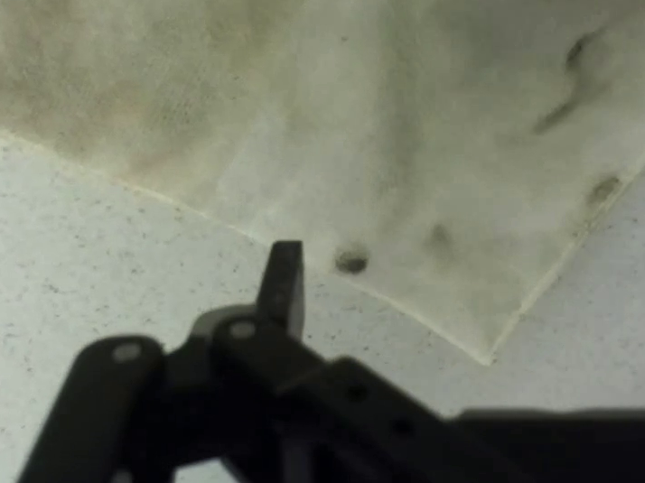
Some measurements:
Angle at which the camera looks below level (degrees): 55
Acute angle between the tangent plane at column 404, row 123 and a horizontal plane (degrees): 1
